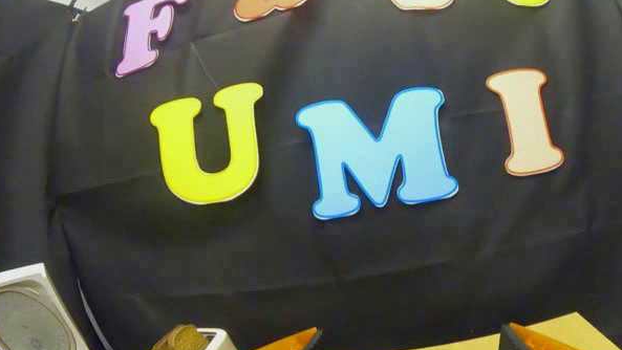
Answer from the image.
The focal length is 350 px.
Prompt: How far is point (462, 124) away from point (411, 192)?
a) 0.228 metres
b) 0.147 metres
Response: a

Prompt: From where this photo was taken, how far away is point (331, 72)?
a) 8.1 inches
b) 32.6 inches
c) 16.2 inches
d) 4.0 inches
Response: b

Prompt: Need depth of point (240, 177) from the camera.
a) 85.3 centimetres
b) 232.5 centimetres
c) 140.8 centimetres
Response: a

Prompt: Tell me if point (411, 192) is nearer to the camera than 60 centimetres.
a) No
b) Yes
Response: a

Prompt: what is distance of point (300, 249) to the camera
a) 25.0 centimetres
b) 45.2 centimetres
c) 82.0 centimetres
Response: c

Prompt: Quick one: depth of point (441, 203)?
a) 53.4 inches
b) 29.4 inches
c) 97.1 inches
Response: b

